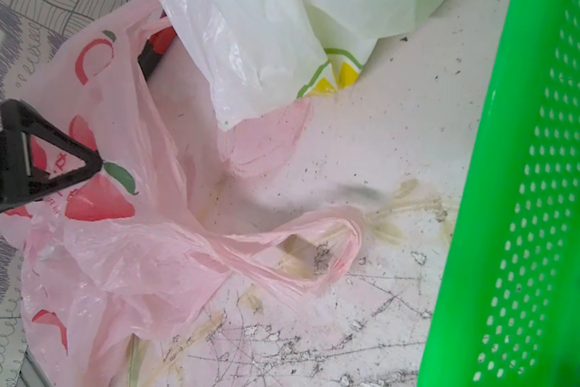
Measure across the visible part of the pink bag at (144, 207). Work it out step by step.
Real span ~ 25.4 cm
Endpoints: (47, 64), (207, 301)
Apparent span = sqrt((207 - 47)**2 + (301 - 64)**2) = 286 px
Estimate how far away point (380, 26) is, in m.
0.244
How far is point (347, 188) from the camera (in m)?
0.304
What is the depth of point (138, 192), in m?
0.324
